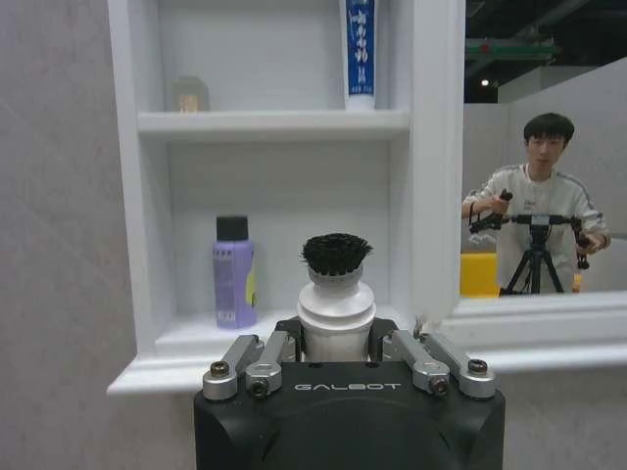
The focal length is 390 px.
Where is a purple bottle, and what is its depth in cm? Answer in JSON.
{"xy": [233, 273], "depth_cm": 40.6}
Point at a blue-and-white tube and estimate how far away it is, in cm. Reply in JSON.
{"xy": [358, 14], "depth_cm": 40.8}
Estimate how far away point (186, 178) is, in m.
0.462
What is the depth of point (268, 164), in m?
0.469
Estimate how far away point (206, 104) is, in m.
0.415
